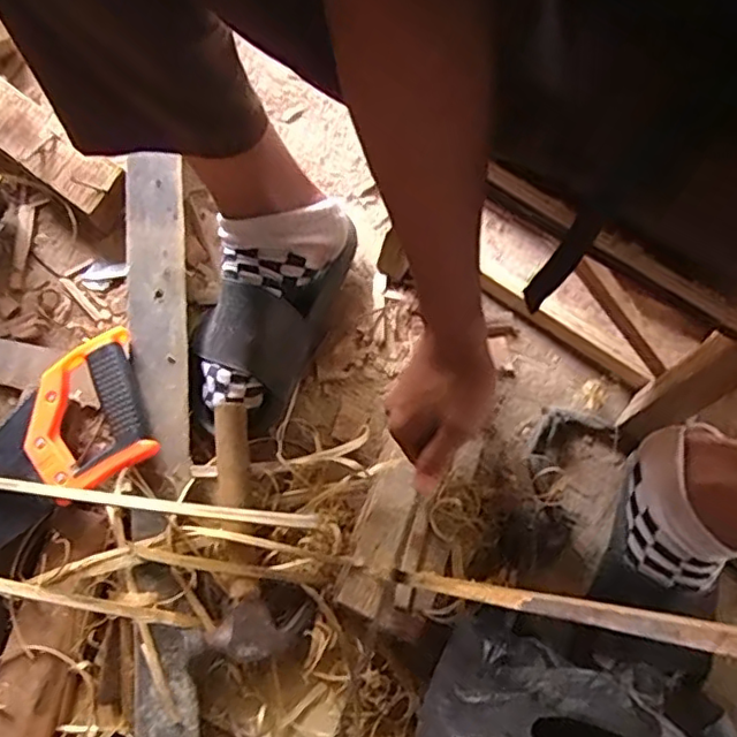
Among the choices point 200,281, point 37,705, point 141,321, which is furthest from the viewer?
point 200,281

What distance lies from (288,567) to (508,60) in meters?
0.408

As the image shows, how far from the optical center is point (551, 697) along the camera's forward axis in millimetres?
458

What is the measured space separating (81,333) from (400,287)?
13.42 inches

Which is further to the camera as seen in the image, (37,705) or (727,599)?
(727,599)

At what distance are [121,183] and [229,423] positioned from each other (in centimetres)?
30.1

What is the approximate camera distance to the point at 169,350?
61.9 centimetres

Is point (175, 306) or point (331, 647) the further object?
point (175, 306)

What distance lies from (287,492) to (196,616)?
0.450ft

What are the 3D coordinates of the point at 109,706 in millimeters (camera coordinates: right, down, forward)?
(-221, 288, 521)

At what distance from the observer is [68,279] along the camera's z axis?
2.285 ft

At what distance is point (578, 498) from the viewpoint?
690mm

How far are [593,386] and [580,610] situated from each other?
0.411 meters

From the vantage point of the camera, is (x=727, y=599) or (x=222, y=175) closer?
(x=222, y=175)

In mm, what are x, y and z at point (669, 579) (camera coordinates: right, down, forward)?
(245, 176, 577)

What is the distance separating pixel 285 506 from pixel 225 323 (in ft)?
0.592

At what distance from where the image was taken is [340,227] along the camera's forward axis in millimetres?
673

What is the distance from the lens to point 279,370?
641 mm

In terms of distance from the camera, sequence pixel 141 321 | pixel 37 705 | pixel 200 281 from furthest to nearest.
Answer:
pixel 200 281 > pixel 141 321 > pixel 37 705

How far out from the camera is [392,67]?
1.390ft

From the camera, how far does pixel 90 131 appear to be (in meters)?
0.524

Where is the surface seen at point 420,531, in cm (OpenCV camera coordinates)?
(4.3, 14.0, 57.1)

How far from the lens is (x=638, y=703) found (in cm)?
45.6
